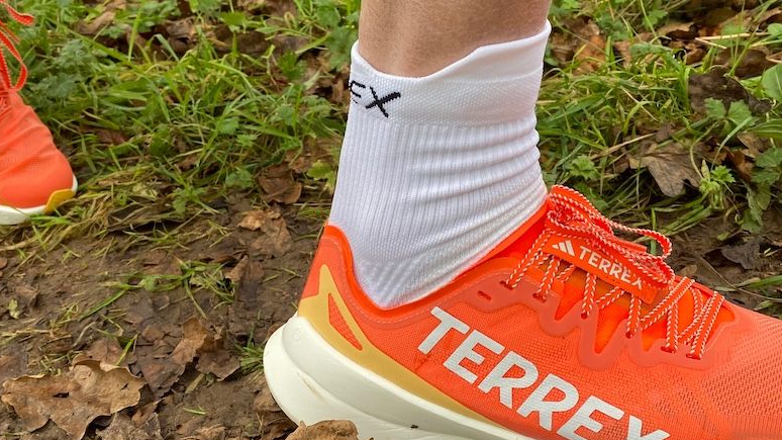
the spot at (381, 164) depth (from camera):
19 in
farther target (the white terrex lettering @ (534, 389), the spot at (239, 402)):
The spot at (239, 402)
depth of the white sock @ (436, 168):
18 in
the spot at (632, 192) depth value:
29 in
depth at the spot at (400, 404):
21 in
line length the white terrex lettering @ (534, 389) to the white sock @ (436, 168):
5 in
